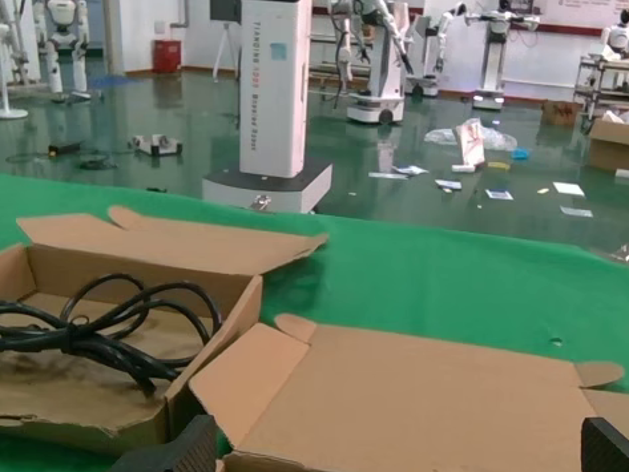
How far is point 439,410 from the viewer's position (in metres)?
0.37

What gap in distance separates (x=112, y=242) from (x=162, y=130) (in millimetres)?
4368

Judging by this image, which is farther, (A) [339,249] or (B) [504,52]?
(B) [504,52]

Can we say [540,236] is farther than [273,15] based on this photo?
Yes

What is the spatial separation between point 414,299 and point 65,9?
19.166 feet

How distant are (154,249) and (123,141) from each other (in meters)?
4.05

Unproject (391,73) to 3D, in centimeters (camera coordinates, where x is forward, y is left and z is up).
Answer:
(518.5, -78.4, 164.9)

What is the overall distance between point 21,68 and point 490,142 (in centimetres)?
460.2

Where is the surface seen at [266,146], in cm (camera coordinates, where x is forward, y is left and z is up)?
(263.0, 23.6, 44.8)

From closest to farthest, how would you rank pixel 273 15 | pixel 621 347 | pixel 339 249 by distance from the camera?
1. pixel 621 347
2. pixel 339 249
3. pixel 273 15

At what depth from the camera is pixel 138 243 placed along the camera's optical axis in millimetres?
599

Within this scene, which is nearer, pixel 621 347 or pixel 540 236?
pixel 621 347

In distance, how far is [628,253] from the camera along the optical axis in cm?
258.8

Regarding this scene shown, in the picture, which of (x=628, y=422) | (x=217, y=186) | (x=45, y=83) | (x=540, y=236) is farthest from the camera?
(x=45, y=83)

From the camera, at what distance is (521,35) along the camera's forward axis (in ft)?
20.07

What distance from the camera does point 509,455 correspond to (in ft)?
1.04

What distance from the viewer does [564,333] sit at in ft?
1.70

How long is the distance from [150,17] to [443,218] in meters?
5.15

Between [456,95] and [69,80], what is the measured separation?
4.48m

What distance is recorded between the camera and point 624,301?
581 mm

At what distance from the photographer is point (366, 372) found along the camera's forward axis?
417 millimetres

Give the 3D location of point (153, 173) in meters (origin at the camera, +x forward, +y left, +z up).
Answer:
(3.607, 1.081, 0.425)

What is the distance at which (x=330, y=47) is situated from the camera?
576.6 cm
